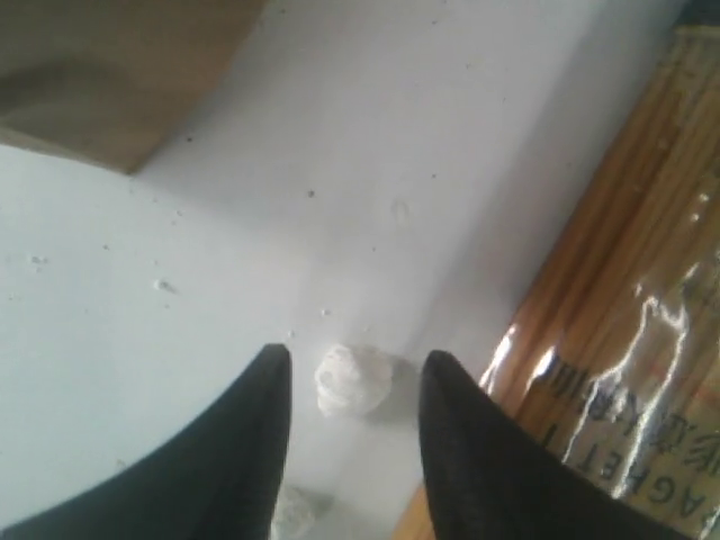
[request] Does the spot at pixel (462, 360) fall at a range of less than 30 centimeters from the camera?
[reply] yes
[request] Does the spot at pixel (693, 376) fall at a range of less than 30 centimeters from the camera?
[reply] yes
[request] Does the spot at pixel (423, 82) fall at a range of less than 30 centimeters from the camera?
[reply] yes
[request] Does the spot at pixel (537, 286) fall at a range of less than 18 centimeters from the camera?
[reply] yes
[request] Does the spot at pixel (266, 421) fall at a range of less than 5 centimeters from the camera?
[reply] no
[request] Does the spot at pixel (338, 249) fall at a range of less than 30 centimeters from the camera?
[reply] yes
